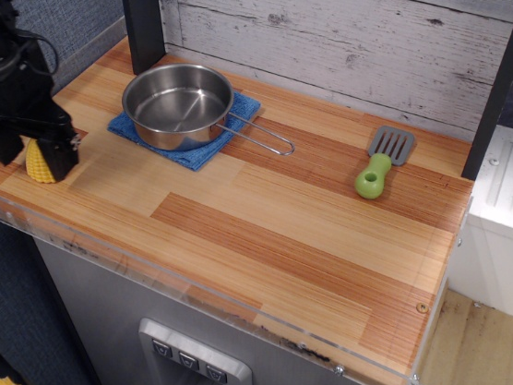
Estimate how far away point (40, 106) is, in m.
0.419
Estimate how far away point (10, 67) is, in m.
0.394
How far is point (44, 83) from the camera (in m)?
0.431
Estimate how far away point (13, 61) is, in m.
0.387
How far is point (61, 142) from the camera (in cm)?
42.6
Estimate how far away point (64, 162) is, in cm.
45.0
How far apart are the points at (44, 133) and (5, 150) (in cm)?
7.0
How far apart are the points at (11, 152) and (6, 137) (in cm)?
1.6
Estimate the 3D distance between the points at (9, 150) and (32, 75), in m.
0.087
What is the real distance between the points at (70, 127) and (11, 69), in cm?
6.0
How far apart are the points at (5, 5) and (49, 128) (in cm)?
9.1
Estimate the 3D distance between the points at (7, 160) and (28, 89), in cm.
8.7
